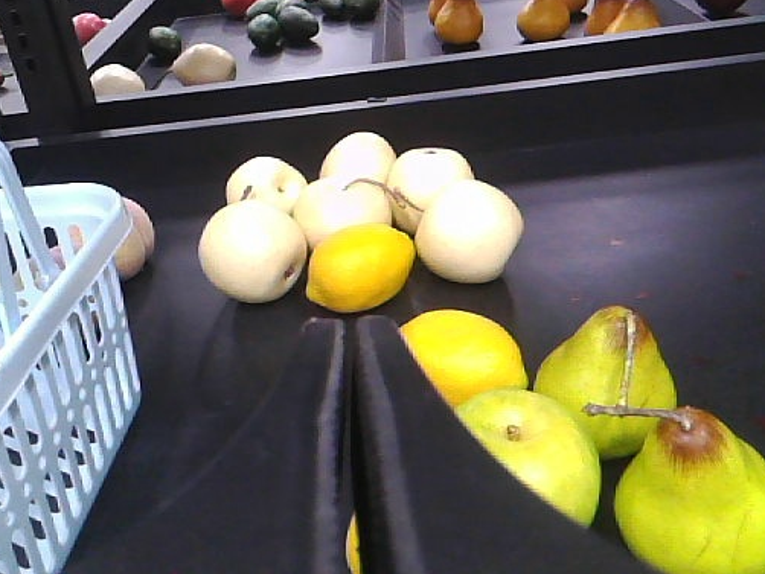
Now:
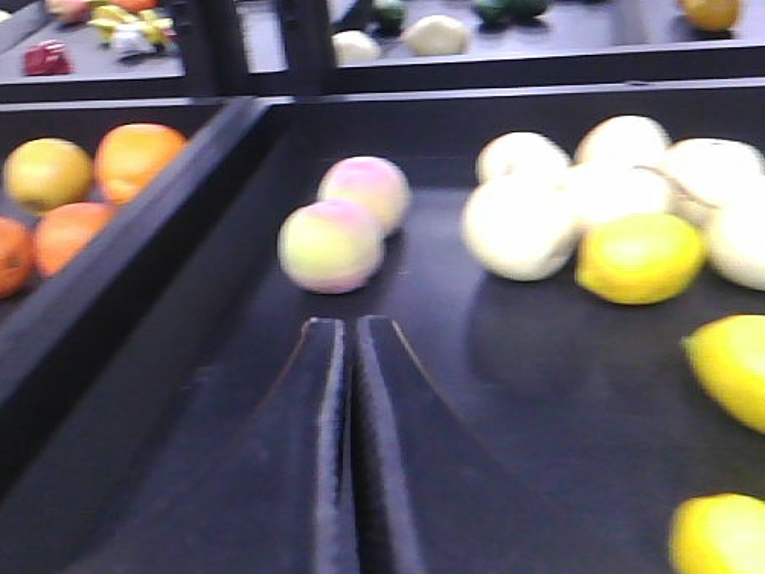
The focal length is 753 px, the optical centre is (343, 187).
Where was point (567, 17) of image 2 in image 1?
[337, 37]
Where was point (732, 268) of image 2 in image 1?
[439, 266]
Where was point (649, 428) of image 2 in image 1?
hidden
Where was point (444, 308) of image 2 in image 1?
[185, 339]
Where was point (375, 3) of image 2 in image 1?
[151, 33]
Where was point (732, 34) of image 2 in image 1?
[479, 45]
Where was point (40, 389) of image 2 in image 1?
out of view
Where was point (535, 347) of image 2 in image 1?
[263, 368]
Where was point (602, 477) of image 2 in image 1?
hidden
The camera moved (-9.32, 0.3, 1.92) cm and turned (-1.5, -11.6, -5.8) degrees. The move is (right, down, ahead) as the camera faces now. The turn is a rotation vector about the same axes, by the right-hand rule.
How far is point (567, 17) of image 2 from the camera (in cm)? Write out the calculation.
Match in image 1: (337, 37)
Lens distortion: small
With the camera's turn undone = (337, 37) rotated by (1.5, 11.6, 5.8) degrees = (508, 21)
Parallax in x = 508 - 567 = -59 px
Pixels from centre = 508 - 343 = 165 px
Depth = (focal length × move right - pixels from centre × move ahead) / parallax = (753 × (-9.32) - 165 × 1.92) / (-59) = (-7017.96 - 316.8) / (-59) = -7334.76 / (-59) = 124.3 cm
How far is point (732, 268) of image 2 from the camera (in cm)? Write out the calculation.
Match in image 1: (439, 266)
Lens distortion: small
With the camera's turn undone = (439, 266) rotated by (1.5, 11.6, 5.8) degrees = (591, 267)
Parallax in x = 591 - 732 = -141 px
Pixels from centre = 591 - 343 = 248 px
Depth = (focal length × move right - pixels from centre × move ahead) / parallax = (753 × (-9.32) - 248 × 1.92) / (-141) = (-7017.96 - 476.16) / (-141) = -7494.12 / (-141) = 53.1 cm
